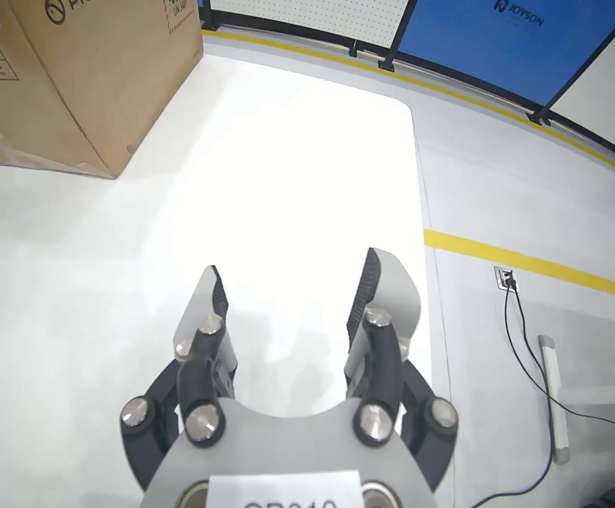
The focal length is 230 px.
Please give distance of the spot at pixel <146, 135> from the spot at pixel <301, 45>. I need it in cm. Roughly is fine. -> 216 centimetres
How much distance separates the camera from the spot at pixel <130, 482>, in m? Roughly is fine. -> 0.15 metres
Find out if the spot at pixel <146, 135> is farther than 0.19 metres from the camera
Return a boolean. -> True
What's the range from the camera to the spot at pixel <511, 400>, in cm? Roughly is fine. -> 78 centimetres
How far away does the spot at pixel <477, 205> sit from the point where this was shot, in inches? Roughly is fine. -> 48 inches
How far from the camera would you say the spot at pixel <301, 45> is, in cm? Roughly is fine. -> 175 centimetres
